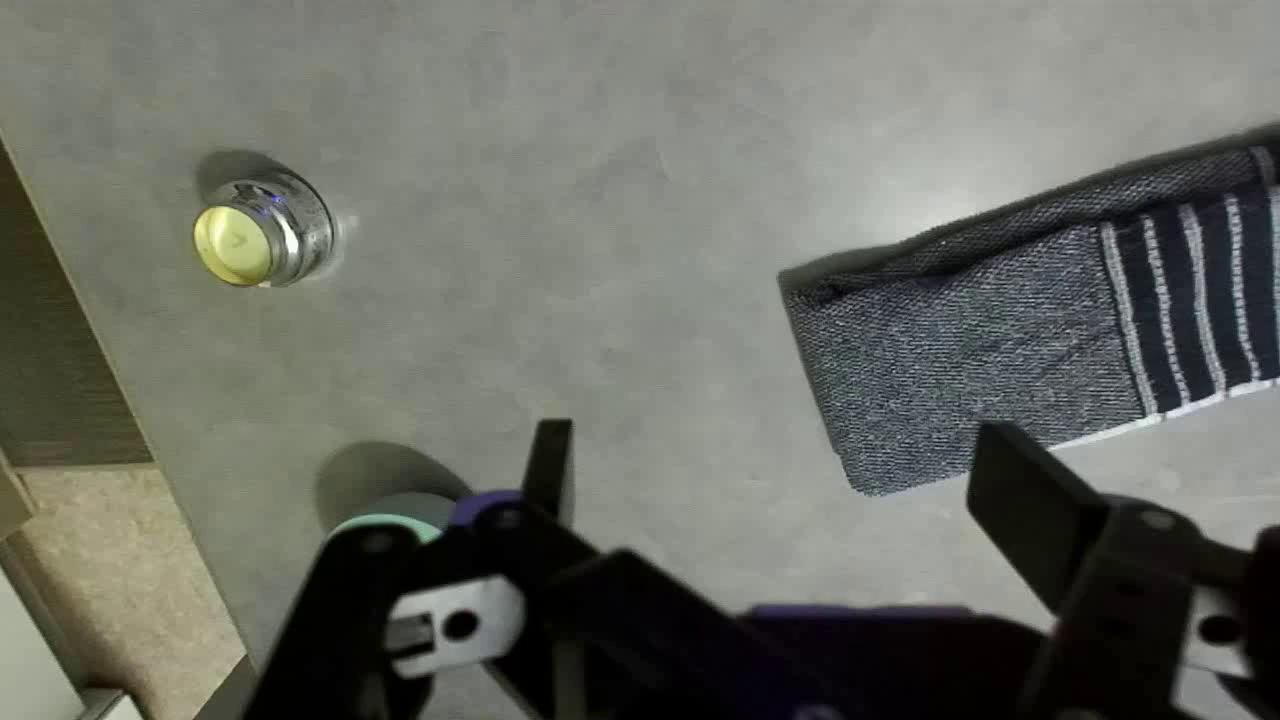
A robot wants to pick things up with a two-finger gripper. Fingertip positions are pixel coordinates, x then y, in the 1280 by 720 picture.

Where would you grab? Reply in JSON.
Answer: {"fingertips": [[229, 173], [299, 289]]}

